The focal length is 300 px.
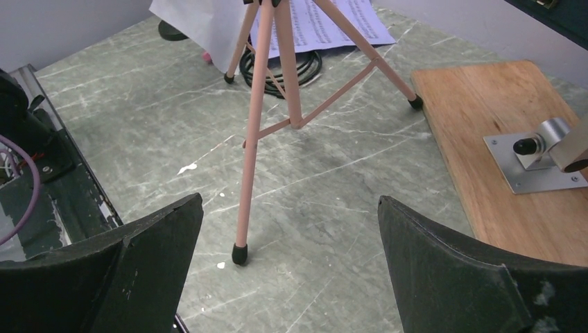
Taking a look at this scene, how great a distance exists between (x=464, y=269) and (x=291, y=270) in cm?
33.1

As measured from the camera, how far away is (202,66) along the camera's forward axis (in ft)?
2.097

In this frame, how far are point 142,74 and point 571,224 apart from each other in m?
0.775

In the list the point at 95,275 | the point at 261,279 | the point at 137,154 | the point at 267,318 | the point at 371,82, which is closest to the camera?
the point at 95,275

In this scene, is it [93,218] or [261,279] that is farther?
[93,218]

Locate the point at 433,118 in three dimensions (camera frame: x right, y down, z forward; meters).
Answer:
(0.216, -0.075, 0.485)

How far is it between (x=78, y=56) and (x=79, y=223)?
47.6 centimetres

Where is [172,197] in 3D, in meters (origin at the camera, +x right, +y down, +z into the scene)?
(-0.194, 0.049, 0.458)

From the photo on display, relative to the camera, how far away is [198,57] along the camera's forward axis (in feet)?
2.158

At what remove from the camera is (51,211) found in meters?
0.455

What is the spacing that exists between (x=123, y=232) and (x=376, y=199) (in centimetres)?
37.1

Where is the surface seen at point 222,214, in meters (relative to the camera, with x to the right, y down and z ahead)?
(-0.111, 0.070, 0.433)

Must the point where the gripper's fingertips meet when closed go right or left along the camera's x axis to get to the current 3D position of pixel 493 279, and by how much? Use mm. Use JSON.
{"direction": "right", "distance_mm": 45}

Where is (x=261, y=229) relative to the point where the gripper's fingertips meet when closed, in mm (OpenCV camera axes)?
(-46, 71, 265)

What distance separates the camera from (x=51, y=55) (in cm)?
71.0

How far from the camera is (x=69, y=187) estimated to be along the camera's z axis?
0.482 metres

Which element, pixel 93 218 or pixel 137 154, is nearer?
pixel 93 218

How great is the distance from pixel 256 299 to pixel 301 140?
0.250 metres

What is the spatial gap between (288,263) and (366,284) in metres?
0.099

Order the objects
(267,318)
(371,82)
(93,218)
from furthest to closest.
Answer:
(371,82), (93,218), (267,318)

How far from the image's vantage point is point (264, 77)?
0.310 metres

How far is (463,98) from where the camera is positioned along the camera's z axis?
0.505 m

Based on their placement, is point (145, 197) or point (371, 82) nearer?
point (145, 197)

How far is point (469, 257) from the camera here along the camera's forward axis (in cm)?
7.4

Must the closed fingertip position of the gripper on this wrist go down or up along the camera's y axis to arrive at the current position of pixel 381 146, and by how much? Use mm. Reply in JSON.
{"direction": "up", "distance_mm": 48}

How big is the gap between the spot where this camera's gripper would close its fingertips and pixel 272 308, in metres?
0.257

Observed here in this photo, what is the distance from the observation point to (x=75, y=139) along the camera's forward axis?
547mm
